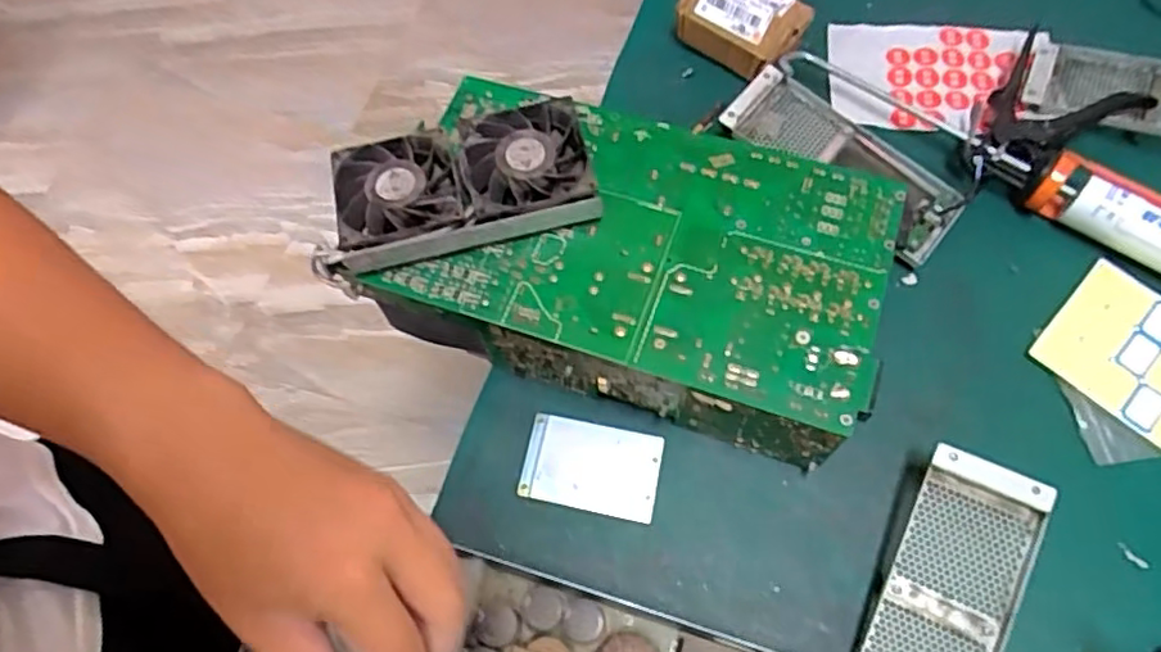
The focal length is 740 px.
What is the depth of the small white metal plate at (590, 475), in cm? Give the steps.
Opposite edges: (525, 453), (658, 483)
Real size ≈ 11.3 cm
Apparent size = √((658 − 525)² + (483 − 453)²) = 136 px
Depth = focal length × real size / apparent size = 740 × 11.3 / 136 = 61.5 cm
